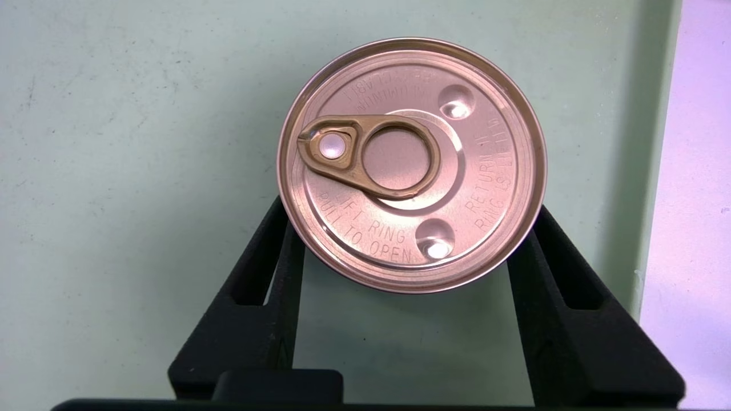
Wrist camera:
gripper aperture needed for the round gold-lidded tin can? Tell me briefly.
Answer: I'd put it at 71 mm.
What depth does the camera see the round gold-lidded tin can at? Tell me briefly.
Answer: Around 98 mm.
